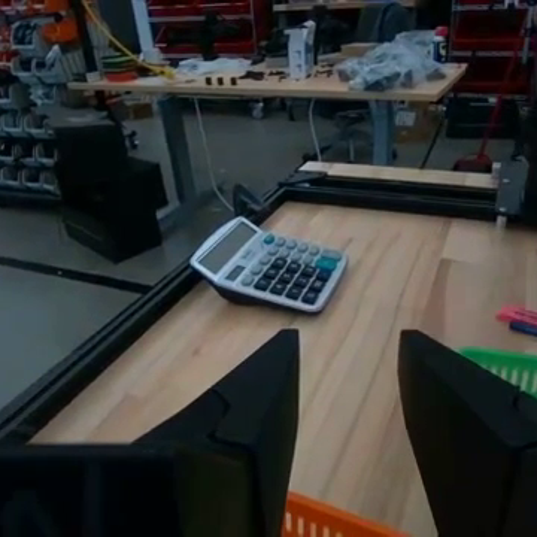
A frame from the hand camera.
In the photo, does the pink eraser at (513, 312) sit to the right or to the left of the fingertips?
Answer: right
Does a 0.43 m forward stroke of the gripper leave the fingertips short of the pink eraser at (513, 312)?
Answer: no
